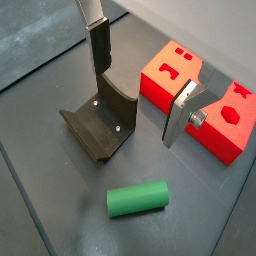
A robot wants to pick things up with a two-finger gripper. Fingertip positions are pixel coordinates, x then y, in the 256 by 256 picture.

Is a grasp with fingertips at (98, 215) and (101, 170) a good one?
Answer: No

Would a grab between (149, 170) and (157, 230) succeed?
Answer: Yes

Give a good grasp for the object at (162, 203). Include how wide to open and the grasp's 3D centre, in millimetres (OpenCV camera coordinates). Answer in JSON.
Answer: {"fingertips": [[134, 181], [139, 222]], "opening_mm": 52, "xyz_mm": [21, 95, 271]}

